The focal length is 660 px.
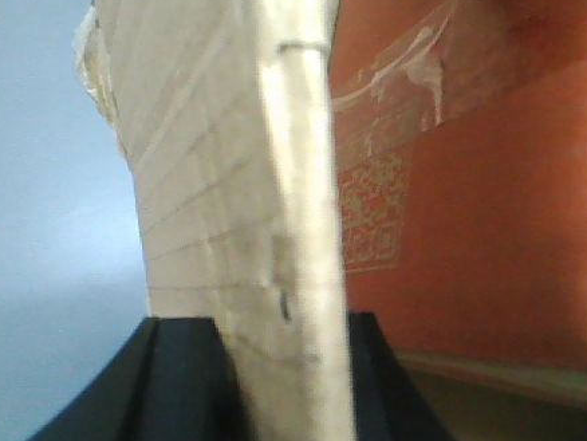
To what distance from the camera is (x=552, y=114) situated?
6.16 inches

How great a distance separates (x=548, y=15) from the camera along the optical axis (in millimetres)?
161

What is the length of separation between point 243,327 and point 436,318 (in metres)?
0.120

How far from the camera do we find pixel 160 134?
0.481ft

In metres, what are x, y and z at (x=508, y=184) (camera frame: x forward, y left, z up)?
(0.170, -0.053, 0.009)

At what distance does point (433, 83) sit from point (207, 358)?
0.472 feet

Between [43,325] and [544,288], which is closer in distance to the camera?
[544,288]

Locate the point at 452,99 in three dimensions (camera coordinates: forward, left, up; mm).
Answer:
(199, -47, 36)

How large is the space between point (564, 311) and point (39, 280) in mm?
1279

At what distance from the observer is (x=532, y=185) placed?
0.532 feet

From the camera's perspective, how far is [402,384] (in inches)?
3.67

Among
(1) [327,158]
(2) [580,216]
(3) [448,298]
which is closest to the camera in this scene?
(1) [327,158]

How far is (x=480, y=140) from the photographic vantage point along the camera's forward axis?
0.601 feet

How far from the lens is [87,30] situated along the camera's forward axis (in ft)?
0.837

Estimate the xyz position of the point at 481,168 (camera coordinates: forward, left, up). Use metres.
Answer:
(0.181, -0.050, 0.014)

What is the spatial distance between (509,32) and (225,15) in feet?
0.360

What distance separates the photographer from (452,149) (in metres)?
0.197

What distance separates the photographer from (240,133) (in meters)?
0.091

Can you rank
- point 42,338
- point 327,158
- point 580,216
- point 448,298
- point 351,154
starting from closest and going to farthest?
point 327,158 → point 580,216 → point 448,298 → point 351,154 → point 42,338

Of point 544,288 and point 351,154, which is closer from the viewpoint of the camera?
point 544,288

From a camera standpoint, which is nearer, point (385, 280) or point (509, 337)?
point (509, 337)

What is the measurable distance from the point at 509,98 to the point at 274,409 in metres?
0.115
